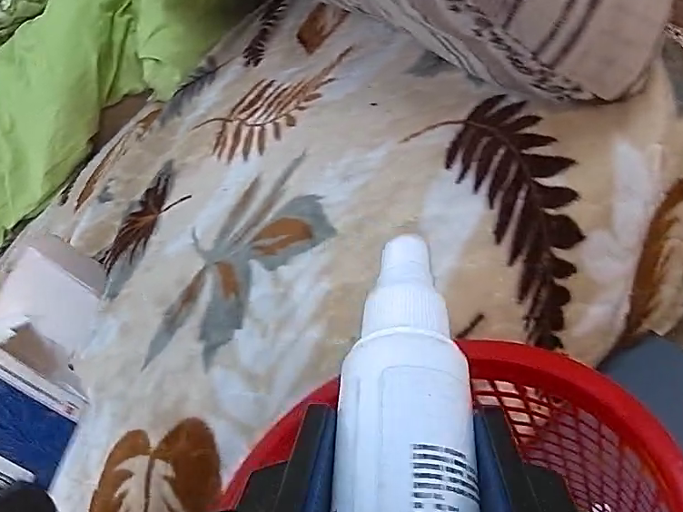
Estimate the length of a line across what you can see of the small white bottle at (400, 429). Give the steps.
Physical size ≈ 2.8 cm
Endpoints: (336, 429), (472, 429)
Size in the image = 472 − 336 = 136 px
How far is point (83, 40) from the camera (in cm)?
66.1
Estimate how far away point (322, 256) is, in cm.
32.2
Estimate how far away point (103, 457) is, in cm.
30.0
